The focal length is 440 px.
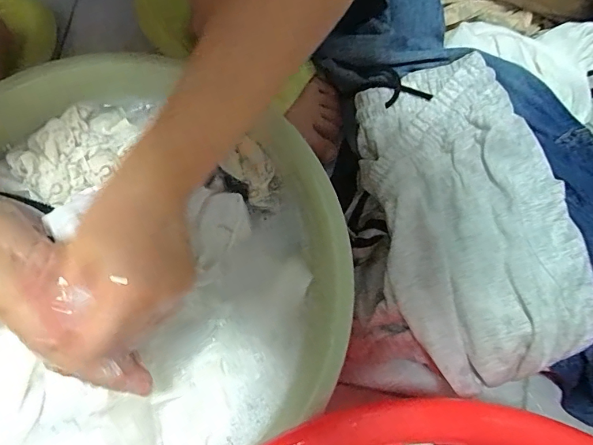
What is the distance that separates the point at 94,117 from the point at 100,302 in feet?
0.732

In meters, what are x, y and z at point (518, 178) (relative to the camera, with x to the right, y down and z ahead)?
(0.186, -0.036, 0.374)

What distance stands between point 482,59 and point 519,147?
0.279 feet

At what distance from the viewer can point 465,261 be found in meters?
0.362

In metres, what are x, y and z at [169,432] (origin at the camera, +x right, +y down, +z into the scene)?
(-0.101, 0.167, 0.342)

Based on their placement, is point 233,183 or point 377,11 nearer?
point 233,183

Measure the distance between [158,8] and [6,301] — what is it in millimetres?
369

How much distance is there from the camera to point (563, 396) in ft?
1.511

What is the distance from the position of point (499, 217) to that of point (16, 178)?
0.426 metres

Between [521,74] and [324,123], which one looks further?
[324,123]

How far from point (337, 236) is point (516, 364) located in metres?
0.185

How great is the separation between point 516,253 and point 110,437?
358mm

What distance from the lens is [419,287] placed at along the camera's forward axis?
36.9cm

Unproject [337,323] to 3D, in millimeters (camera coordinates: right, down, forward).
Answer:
(33, 81, 349)

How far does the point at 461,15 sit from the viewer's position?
0.453m

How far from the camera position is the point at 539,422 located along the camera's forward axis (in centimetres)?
29.9

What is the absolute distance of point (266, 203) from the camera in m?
0.389

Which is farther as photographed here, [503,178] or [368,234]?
[368,234]

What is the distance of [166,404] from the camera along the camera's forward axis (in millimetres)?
347

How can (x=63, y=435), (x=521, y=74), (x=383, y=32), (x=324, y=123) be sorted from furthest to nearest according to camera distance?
(x=324, y=123) → (x=383, y=32) → (x=521, y=74) → (x=63, y=435)

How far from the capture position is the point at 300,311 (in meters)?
0.374

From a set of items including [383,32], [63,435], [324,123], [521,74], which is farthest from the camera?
[324,123]

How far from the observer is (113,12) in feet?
1.807
